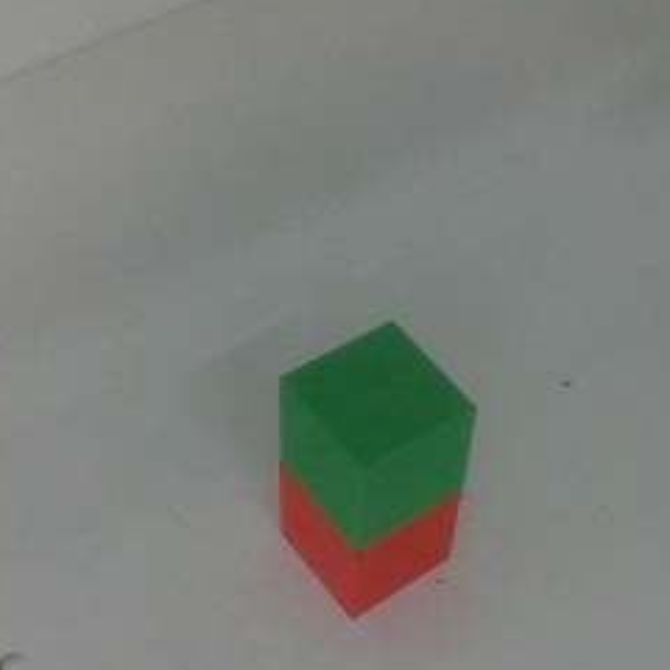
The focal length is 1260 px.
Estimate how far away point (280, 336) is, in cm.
60.8
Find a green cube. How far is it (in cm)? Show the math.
Location: (378, 414)
Edges: (328, 351), (423, 509)
Size in pixels = √((423 − 328)² + (509 − 351)²) = 184 px
Real size ≈ 6.9 cm
Distance from the camera = focal length × real size ÷ size in pixels = 1260 × 6.9 ÷ 184 = 47.2 cm
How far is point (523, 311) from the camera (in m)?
0.61
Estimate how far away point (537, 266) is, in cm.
63.4
